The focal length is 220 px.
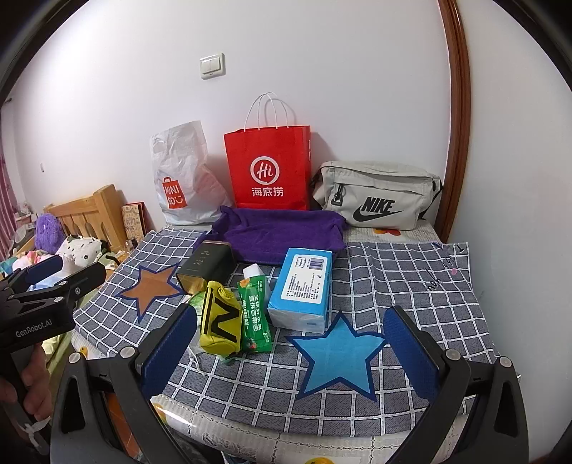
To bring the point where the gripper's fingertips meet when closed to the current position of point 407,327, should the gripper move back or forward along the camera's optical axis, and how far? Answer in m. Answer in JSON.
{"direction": "back", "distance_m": 0.048}

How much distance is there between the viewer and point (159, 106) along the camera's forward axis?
2.011ft

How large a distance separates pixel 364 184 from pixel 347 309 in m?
0.345

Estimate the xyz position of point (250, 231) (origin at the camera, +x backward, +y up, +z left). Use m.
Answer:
(-0.613, 0.033, 0.115)

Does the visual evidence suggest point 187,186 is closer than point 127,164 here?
Yes

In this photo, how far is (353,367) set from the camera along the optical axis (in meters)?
0.277

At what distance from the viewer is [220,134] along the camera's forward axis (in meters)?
0.663

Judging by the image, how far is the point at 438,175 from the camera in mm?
614

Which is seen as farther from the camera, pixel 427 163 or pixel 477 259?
pixel 427 163

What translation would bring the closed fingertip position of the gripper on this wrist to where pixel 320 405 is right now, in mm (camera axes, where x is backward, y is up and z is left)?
(-104, -182, -39)

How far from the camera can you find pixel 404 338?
0.082m

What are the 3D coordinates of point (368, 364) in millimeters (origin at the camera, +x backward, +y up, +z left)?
(-276, -180, -115)

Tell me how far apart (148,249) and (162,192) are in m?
0.188

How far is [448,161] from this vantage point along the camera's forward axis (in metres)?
0.574

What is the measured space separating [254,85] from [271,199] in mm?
385

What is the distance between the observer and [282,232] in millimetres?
603

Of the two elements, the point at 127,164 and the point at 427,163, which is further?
the point at 127,164

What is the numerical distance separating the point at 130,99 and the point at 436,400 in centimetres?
112.2

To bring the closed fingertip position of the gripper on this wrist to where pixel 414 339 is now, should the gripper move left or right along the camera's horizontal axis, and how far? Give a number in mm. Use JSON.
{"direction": "right", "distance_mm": 50}

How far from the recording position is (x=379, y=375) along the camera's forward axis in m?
0.259

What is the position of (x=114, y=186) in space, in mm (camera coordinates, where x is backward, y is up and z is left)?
(-809, 281, 879)

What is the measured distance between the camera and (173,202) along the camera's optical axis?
0.605 m

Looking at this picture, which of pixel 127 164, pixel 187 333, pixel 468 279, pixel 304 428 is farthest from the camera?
pixel 127 164

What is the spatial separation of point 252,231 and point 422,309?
0.469 metres

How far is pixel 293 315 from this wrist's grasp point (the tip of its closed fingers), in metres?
0.208

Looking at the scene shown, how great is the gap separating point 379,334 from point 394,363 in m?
0.056

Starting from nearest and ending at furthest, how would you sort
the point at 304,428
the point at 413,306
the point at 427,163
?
1. the point at 304,428
2. the point at 413,306
3. the point at 427,163
